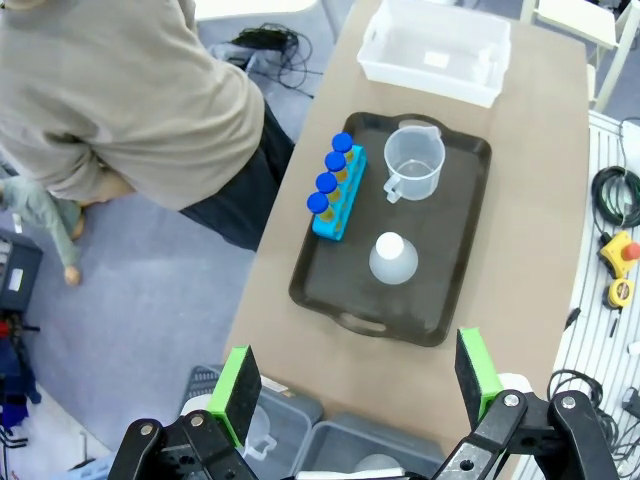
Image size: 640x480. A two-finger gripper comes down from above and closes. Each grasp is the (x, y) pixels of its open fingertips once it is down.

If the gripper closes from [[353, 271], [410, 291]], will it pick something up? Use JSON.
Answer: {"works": false, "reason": "misses"}

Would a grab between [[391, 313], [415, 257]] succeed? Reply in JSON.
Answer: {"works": false, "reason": "misses"}

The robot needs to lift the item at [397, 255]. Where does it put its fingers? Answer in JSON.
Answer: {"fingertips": [[379, 283], [403, 228]]}

